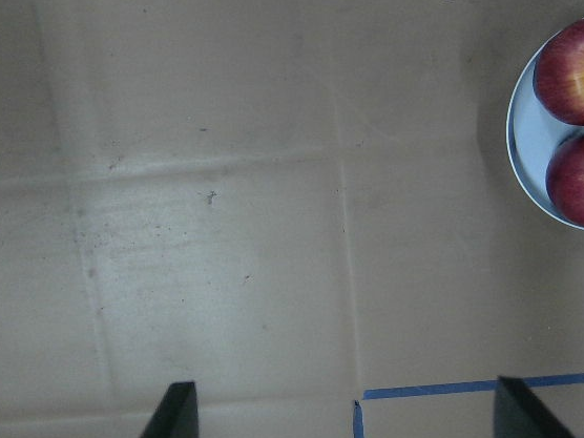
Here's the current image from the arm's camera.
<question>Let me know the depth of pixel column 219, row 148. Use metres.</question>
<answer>Roughly 0.439 metres.</answer>
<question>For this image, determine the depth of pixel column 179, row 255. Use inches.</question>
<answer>I'd say 18.1 inches.</answer>
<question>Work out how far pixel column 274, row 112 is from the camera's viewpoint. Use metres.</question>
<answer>0.430 metres.</answer>
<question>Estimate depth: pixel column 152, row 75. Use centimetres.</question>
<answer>Approximately 43.1 centimetres.</answer>
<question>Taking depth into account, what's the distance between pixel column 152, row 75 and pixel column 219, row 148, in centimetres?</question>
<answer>Roughly 8.6 centimetres.</answer>
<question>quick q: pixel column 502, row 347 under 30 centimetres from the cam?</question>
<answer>no</answer>
